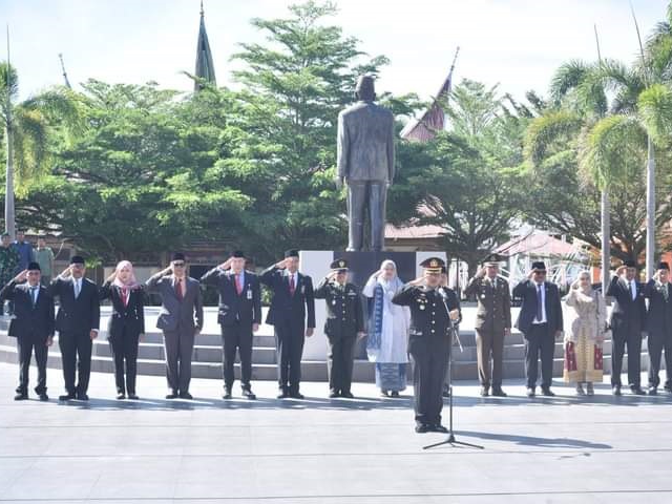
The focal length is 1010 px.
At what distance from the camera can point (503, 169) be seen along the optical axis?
35.3 m

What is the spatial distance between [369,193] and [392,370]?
2733 millimetres

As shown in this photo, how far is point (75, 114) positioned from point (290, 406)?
17.7 metres

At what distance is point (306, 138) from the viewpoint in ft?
113

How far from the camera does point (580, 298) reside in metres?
12.8

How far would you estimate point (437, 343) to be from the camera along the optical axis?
32.2ft

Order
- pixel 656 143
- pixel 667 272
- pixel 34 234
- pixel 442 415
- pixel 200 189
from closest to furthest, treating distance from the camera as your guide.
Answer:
1. pixel 442 415
2. pixel 667 272
3. pixel 656 143
4. pixel 200 189
5. pixel 34 234

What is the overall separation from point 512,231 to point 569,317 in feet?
94.1

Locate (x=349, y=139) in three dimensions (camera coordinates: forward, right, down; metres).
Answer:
(13.74, 0.18, -1.54)

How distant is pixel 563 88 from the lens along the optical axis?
28.9m

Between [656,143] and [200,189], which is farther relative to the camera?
[200,189]

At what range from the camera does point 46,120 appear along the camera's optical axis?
93.2ft

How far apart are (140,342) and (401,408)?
18.2ft

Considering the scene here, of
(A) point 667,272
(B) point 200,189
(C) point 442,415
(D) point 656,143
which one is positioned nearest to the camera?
(C) point 442,415

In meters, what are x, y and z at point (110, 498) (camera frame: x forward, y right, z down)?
(6.88, -1.54, 1.68)

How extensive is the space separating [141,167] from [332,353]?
24.4 metres

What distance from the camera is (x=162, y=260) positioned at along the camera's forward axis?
38.5 metres

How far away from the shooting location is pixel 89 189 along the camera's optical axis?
34.4m

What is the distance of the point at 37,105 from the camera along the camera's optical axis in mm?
26571

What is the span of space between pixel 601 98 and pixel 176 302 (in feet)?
58.9

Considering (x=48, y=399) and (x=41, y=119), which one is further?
(x=41, y=119)

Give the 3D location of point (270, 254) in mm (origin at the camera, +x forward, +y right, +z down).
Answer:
(36257, -2364, 95)

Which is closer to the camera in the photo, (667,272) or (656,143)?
(667,272)
